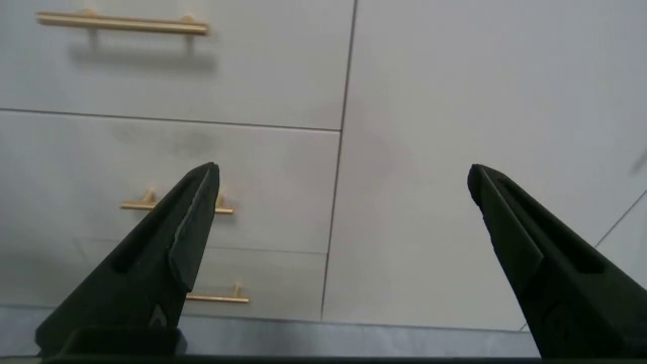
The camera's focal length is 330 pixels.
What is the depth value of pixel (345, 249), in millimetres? approximately 503 millimetres
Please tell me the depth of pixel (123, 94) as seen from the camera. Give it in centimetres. approximately 34 centimetres
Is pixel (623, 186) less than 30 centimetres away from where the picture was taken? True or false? false
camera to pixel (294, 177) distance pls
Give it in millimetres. approximately 410 millimetres
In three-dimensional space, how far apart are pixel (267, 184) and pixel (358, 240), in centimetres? approximately 16 centimetres
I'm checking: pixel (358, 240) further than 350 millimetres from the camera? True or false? true
